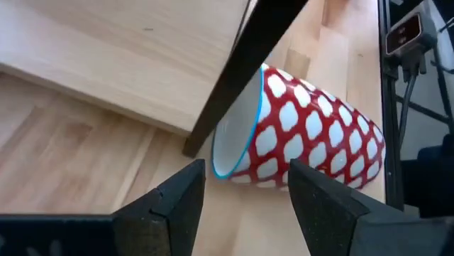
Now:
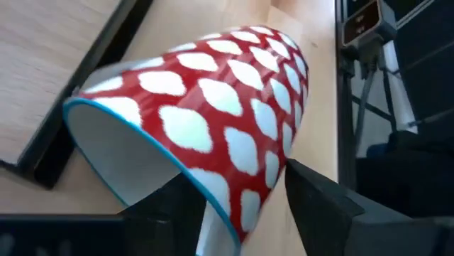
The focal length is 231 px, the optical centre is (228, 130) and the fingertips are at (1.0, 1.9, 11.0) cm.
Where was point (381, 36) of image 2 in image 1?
[422, 45]
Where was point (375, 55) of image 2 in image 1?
[417, 61]
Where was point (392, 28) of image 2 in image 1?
[432, 37]
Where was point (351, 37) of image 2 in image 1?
[394, 47]
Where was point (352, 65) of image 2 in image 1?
[396, 70]
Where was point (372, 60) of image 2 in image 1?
[414, 66]
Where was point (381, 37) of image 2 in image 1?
[422, 45]
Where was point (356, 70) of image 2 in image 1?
[400, 74]
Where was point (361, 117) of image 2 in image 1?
[404, 115]
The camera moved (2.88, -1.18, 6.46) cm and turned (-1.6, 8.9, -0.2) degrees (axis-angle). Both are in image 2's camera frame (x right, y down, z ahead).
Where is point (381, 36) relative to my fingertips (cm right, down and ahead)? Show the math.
In image 1: (422, 45)
Lens distortion: small, but there's too little parallax to triangulate reliably
Estimated depth ≈ 22.9 cm
Right of the camera ≈ 15.4 cm
Down from the camera ≈ -9.4 cm
From the fingertips = (right, down, depth) − fingertips = (15.4, -9.4, 22.9) − (1.0, 1.9, 11.0) = (14.4, -11.3, 11.9) cm
Between the fingers? no
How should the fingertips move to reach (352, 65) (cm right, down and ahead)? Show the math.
In image 1: (396, 70)
Lens distortion: small
Without the rotation = (396, 70) rotated by (1.6, -8.9, 0.2) degrees = (347, 69)
Disparity in x = 347 − 352 = -5 px, too small to triangulate
Estimated depth ≈ 25.7 cm
Right of the camera ≈ 14.0 cm
Down from the camera ≈ -7.2 cm
From the fingertips = (right, down, depth) − fingertips = (14.0, -7.2, 25.7) − (1.0, 1.9, 11.0) = (13.0, -9.1, 14.7) cm
Between the fingers? no
